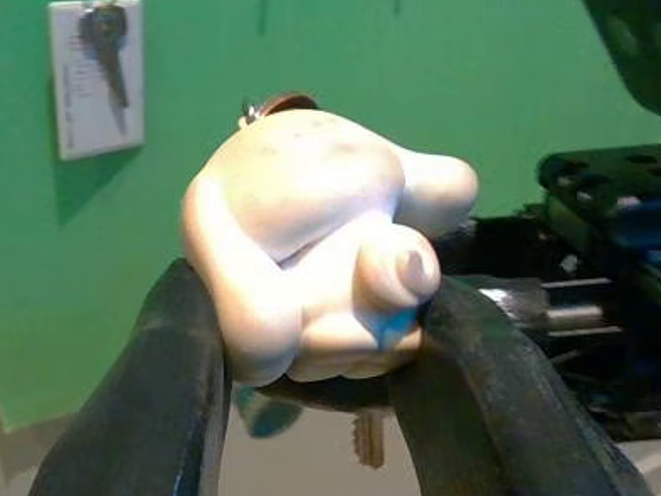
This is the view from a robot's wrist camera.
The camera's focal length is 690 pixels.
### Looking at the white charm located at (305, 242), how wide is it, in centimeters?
Around 3.6 centimeters across.

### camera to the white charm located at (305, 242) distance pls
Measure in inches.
It's roughly 3.6 inches from the lens.

